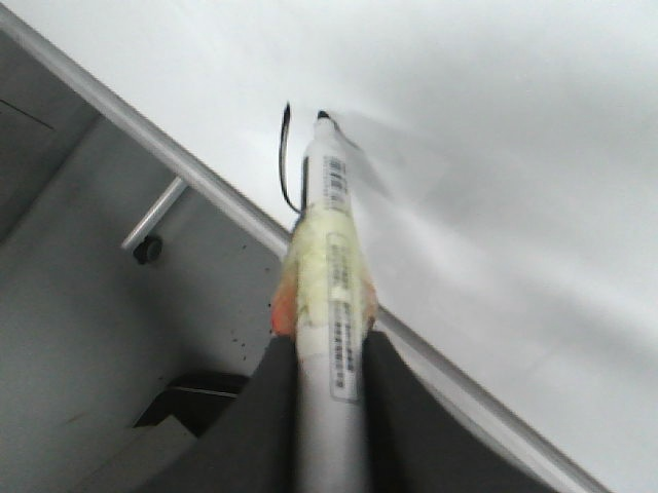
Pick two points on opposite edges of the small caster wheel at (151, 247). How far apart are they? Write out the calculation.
Physical span ≈ 7.1 cm
Edges: (138, 262), (159, 239)
Span in the image = √((159 - 138)² + (262 - 239)²) = 31 px
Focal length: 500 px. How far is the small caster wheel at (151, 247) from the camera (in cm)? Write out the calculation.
Distance from the camera = focal length · physical span / span in the image = 500 · 7.1 / 31 = 114.5 cm
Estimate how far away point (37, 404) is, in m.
1.159
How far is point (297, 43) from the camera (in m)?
0.158
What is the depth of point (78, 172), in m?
1.245
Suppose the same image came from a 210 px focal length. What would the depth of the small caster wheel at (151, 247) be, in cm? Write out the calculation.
Distance from the camera = focal length · physical span / span in the image = 210 · 7.1 / 31 = 48.1 cm
